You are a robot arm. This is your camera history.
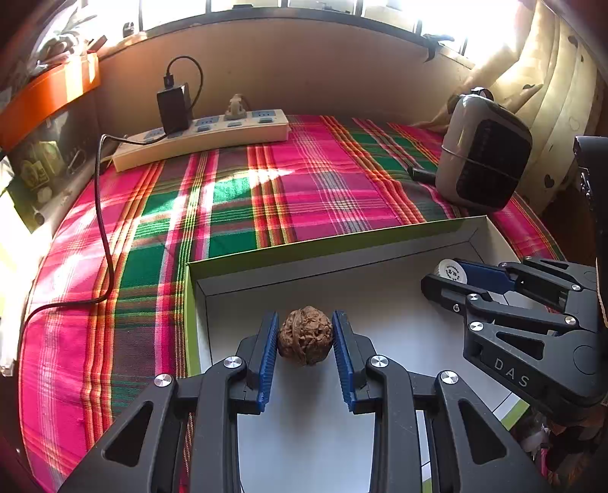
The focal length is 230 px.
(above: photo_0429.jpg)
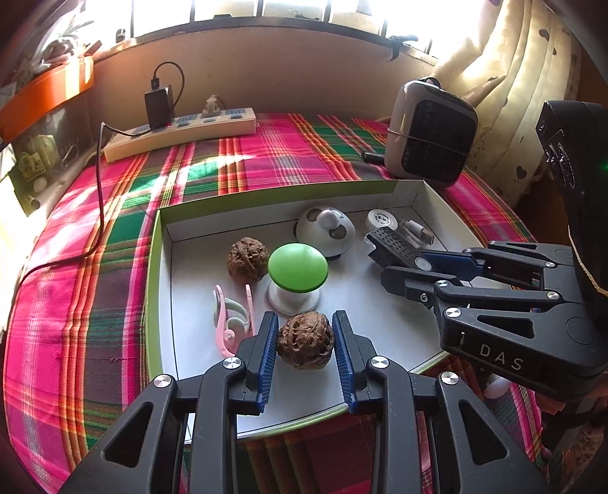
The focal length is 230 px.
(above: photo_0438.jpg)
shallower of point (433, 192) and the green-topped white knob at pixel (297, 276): the green-topped white knob at pixel (297, 276)
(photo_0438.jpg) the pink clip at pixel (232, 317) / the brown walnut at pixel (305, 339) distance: 2 inches
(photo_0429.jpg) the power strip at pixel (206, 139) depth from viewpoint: 10 inches
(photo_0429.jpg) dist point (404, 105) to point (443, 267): 17 inches
